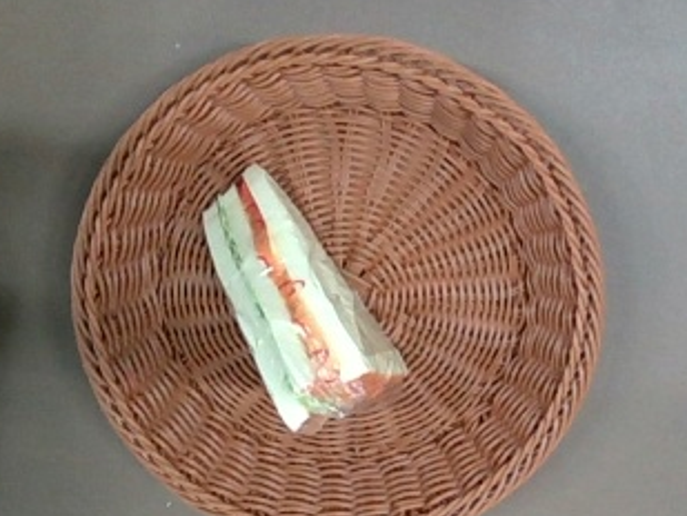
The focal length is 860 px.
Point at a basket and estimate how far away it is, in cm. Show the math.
Location: (450, 212)
Edge pixels: (74, 292), (601, 292)
Apparent span = 601 − 74 = 527 px
Physical span ≈ 29.2 cm
Depth = focal length × physical span ÷ apparent span = 860 × 29.2 ÷ 527 = 47.7 cm
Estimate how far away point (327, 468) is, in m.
0.541
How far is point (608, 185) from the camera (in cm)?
51.4
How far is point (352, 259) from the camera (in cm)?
50.7
